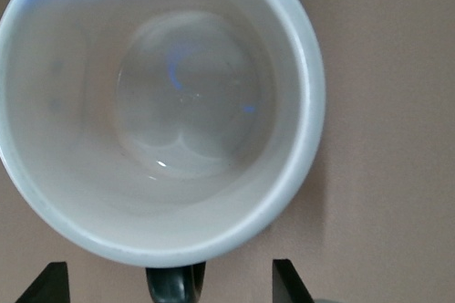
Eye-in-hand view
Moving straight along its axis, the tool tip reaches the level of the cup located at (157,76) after 0.03 m.
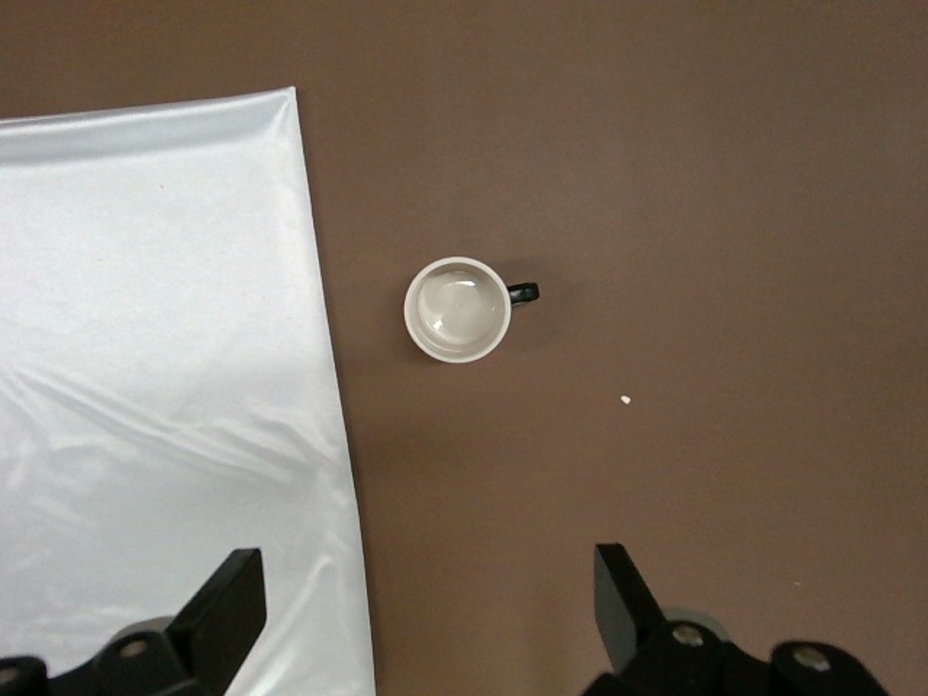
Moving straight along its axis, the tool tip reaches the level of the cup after 0.42 m.
